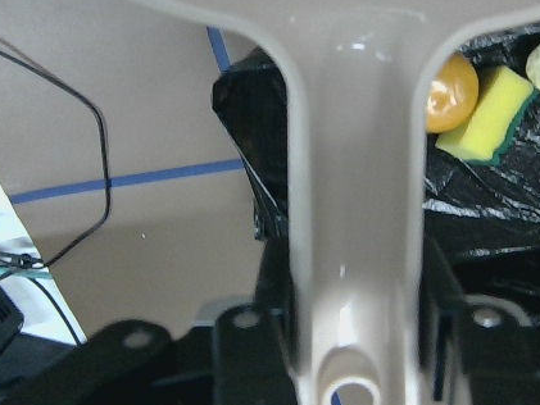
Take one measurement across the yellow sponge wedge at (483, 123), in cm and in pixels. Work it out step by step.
Actual size ≈ 7.0 cm
Edges: (460, 159), (516, 75)
Size in the image = √((516 - 460)² + (159 - 75)²) = 101 px
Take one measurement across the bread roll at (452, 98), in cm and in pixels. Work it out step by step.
Actual size ≈ 5.3 cm
Edges: (445, 133), (462, 57)
Size in the image = √((462 - 445)² + (133 - 57)²) = 78 px
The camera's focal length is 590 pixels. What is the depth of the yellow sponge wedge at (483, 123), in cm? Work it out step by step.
Distance from the camera = focal length × actual size / size in the image = 590 × 7.0 / 101 = 40.9 cm
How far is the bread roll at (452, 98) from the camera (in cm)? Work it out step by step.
Distance from the camera = focal length × actual size / size in the image = 590 × 5.3 / 78 = 40.1 cm
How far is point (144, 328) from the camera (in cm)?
10.3
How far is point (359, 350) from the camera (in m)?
0.144
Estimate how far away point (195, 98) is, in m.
0.442
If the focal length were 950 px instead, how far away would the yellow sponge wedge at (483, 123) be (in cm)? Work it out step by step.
Distance from the camera = focal length × actual size / size in the image = 950 × 7.0 / 101 = 65.8 cm
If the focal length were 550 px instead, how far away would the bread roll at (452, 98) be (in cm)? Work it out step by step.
Distance from the camera = focal length × actual size / size in the image = 550 × 5.3 / 78 = 37.4 cm
